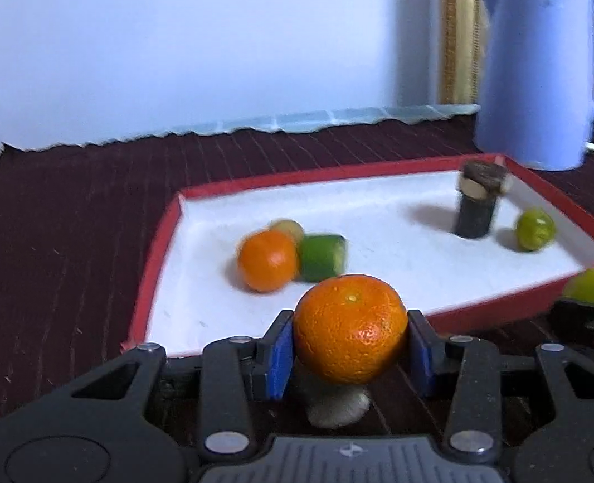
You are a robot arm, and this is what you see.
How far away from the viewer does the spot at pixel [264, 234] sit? 279 mm
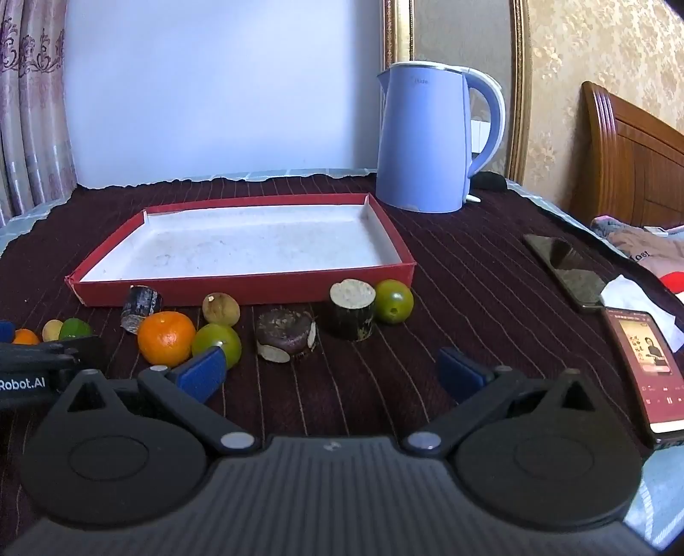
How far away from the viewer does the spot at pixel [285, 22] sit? 707 mm
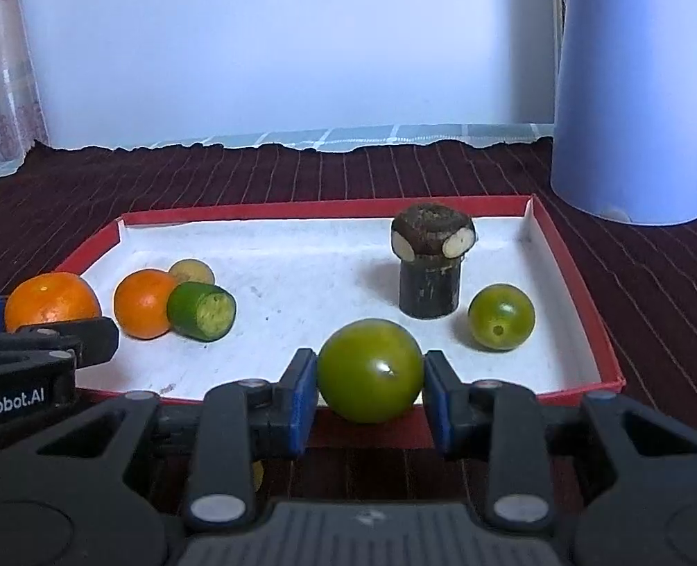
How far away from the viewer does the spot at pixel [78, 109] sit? 1071 mm
